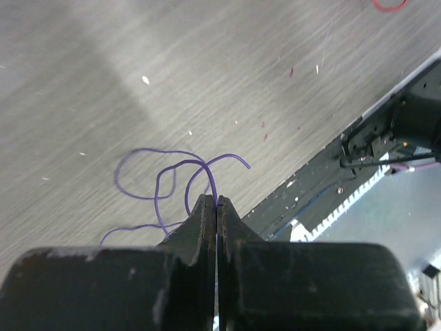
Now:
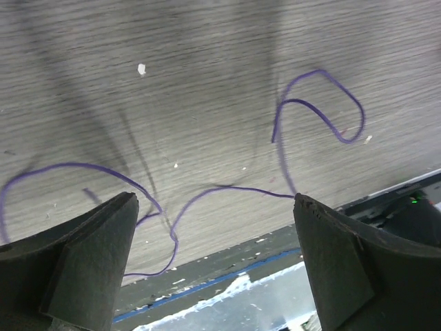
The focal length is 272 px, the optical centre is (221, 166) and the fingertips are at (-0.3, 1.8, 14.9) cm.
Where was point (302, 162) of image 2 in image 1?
[276, 104]
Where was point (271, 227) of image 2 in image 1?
[291, 169]
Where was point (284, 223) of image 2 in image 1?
[298, 162]
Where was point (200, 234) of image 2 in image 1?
[235, 187]
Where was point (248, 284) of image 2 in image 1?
[308, 235]
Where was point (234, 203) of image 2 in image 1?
[246, 152]
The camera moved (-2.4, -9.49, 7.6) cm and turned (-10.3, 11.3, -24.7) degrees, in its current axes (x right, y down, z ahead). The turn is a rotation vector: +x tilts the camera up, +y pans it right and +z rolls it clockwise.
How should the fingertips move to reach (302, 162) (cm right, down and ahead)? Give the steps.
Same point in image 1: (276, 104)
Lens distortion: small
Without the rotation = (276, 104) rotated by (10.3, -11.3, 24.7) degrees = (256, 72)
Shift in y = 72 - 162 = -90 px
Pixels from centre = 72 - 166 = -94 px
Depth = (focal length * move down - pixels from centre * move ahead) / shift = (272 * (-9.49) - (-94) * 7.6) / (-90) = (-2581.28 - (-714.4)) / (-90) = -1866.88 / (-90) = 20.7 cm
Right of the camera = (x - centre x) * depth / focal length = (302 - 221) * 20.7 / 272 = 6.2 cm
Down from the camera = (y - centre y) * depth / focal length = (162 - 166) * 20.7 / 272 = -0.3 cm
Offset = (right, down, depth) - fingertips = (6.2, -0.3, 20.7) - (-0.3, 1.8, 14.9) = (6.5, -2.1, 5.8) cm
Between the fingers? no
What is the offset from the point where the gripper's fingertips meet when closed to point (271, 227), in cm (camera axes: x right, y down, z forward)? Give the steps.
Same point in image 1: (291, 169)
Lens distortion: small
Without the rotation = (291, 169) rotated by (10.3, -11.3, 24.7) degrees = (240, 139)
Shift in y = 139 - 227 = -88 px
Pixels from centre = 139 - 166 = -27 px
Depth = (focal length * move down - pixels from centre * move ahead) / shift = (272 * (-9.49) - (-27) * 7.6) / (-88) = (-2581.28 - (-205.2)) / (-88) = -2376.08 / (-88) = 27.0 cm
Right of the camera = (x - centre x) * depth / focal length = (271 - 221) * 27.0 / 272 = 5.0 cm
Down from the camera = (y - centre y) * depth / focal length = (227 - 166) * 27.0 / 272 = 6.1 cm
Offset = (right, down, depth) - fingertips = (5.0, 6.1, 27.0) - (-0.3, 1.8, 14.9) = (5.3, 4.3, 12.1) cm
Between the fingers? no
